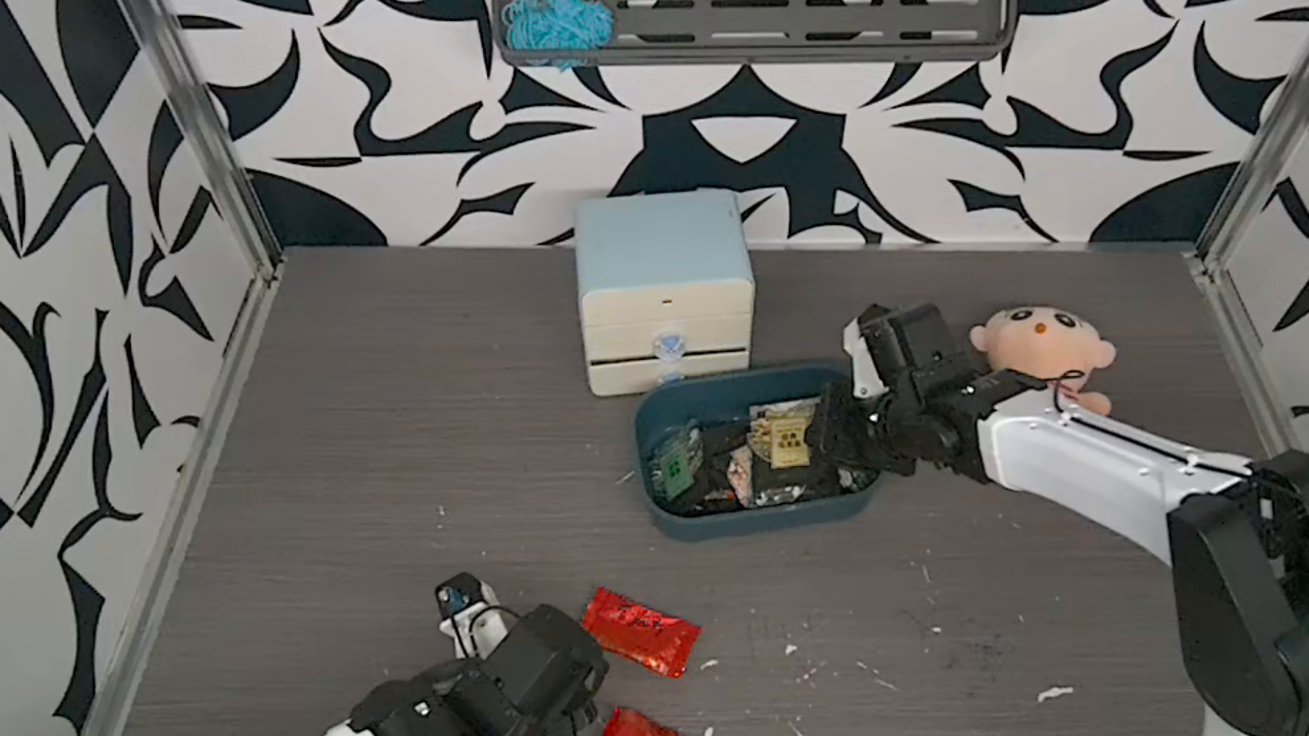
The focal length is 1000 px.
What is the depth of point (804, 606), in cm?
93.7
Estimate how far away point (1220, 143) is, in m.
1.150
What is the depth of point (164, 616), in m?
0.943
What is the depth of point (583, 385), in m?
1.070
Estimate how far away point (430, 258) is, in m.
1.254
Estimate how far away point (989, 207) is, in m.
1.222
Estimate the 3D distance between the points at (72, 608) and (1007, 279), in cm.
104.9
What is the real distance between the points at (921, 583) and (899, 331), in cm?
30.5
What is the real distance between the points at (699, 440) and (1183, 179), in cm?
67.3
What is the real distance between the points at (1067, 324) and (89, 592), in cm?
98.8
